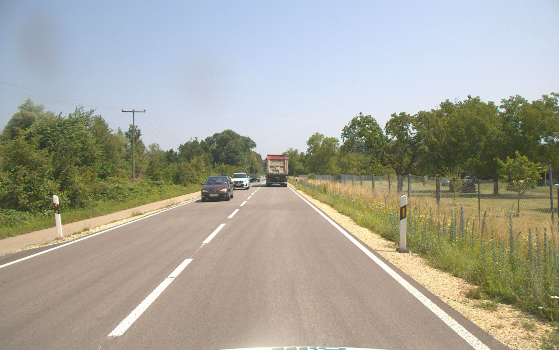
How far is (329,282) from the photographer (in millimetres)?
6807

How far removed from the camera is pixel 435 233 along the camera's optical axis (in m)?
10.2

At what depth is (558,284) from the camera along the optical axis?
5.43 meters

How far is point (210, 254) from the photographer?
353 inches

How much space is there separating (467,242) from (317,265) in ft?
12.0

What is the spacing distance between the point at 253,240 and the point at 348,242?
7.22 ft

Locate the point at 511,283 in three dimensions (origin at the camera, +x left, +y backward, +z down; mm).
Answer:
(-3002, -6201, 1398)

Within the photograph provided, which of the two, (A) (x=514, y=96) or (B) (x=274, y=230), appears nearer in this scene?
(B) (x=274, y=230)

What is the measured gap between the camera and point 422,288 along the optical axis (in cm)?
647

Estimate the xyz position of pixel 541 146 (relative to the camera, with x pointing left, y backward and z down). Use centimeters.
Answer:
(-2200, -4013, -209)

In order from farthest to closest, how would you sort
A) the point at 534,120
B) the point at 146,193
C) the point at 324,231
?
the point at 534,120, the point at 146,193, the point at 324,231

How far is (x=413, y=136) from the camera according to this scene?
42.6 metres

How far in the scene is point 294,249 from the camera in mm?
9576

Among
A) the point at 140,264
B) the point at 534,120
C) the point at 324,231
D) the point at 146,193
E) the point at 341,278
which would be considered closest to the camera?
the point at 341,278

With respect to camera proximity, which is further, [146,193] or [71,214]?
[146,193]

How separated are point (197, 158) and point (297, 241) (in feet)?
173

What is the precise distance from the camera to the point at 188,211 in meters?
20.0

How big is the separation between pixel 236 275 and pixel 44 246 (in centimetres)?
662

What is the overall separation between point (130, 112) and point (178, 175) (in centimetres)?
3331

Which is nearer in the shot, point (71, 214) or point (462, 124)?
point (71, 214)

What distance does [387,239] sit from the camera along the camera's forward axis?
39.0 feet

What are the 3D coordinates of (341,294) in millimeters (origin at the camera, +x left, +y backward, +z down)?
(-738, -6031, 1487)

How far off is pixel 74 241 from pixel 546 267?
10388 mm
